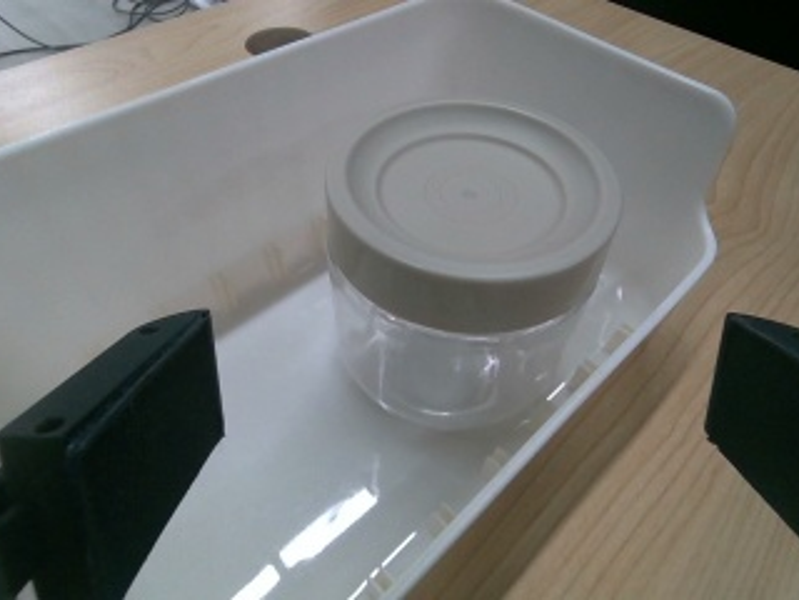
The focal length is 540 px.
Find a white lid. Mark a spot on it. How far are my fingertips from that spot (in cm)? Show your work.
Where the fingertips would meet: pixel (463, 336), depth: about 11.4 cm
White lid: pixel (473, 193), depth: about 14.9 cm
Forward = object depth - fingertip depth = 14.9 - 11.4 = 3.5 cm
Right of the fingertips: about 0.6 cm
Down from the fingertips: about -3.7 cm
Distance = sqrt(forward^2 + right^2 + down^2) = sqrt(3.5^2 + 0.6^2 + (-3.7)^2) = 5.1 cm
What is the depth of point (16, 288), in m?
0.160
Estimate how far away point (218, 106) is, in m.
0.175
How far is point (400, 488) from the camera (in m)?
0.181
